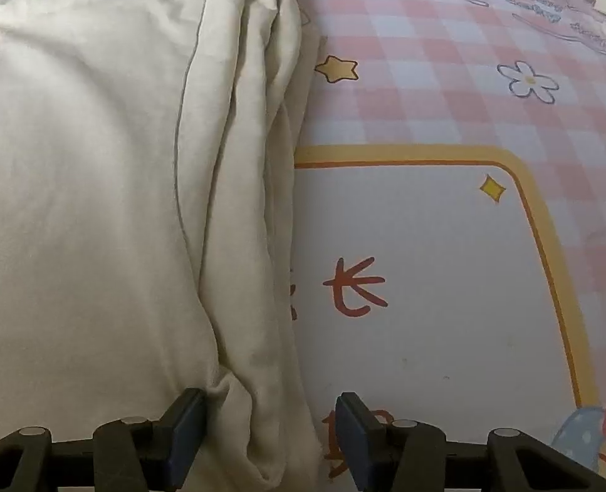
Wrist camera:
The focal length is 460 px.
Of point (379,311) and point (512,29), the lower depth value goes to point (379,311).
In this photo, of point (224,265) and point (144,42), the more distant one is point (144,42).
The range from the camera to point (563,468) is 6.8 cm.
In the comparison between point (93,382) and point (13,6), the closer to the camera is point (93,382).
As the crow flies, point (563,468) to point (13,6) is 38.2 cm.
distance from point (512,29) to point (224,265) is roughly 28.1 cm
